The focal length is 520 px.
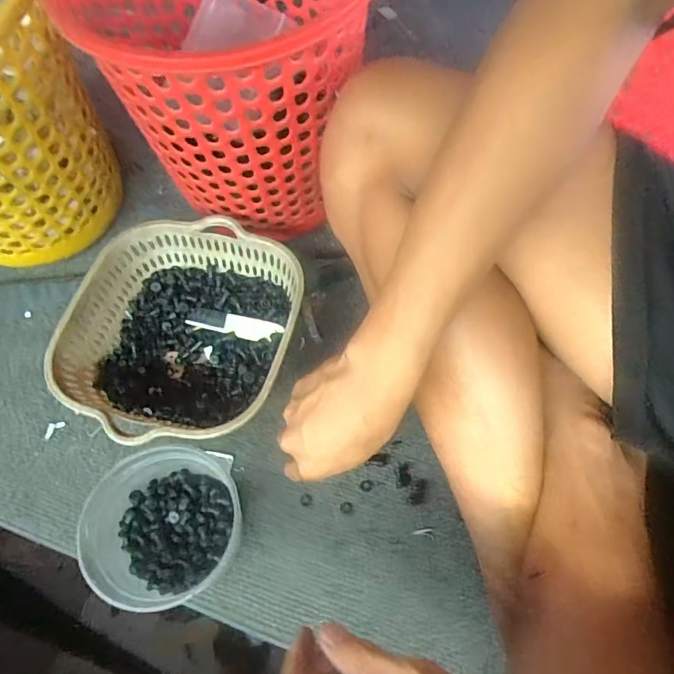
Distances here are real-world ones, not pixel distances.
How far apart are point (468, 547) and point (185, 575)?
0.227 m

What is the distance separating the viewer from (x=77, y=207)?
53.7 centimetres

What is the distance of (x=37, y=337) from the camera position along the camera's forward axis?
54.8cm

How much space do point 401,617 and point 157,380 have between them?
297mm

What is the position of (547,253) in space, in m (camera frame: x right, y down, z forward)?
(0.143, -0.056, 0.350)

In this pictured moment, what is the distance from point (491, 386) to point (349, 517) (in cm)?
17.1

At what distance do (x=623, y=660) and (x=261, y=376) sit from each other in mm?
327

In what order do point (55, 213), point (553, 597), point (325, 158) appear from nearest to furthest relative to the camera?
1. point (553, 597)
2. point (325, 158)
3. point (55, 213)

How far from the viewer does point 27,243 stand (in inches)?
20.93

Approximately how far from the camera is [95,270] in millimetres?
484

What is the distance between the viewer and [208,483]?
0.442 m

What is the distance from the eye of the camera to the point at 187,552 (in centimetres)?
41.3

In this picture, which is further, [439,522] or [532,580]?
[439,522]

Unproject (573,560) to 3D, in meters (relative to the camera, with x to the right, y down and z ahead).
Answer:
(0.155, 0.147, 0.332)

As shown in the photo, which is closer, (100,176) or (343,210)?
(343,210)

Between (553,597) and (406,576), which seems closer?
(553,597)

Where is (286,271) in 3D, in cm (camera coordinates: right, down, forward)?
(-4.7, -6.0, 48.4)

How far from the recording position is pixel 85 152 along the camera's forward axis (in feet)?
1.714

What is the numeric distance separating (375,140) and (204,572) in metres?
0.349

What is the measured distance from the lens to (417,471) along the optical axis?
45.2cm

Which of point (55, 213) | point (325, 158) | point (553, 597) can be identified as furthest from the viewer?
point (55, 213)

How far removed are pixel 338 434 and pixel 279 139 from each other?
24.2 centimetres

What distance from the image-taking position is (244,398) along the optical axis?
0.453 m
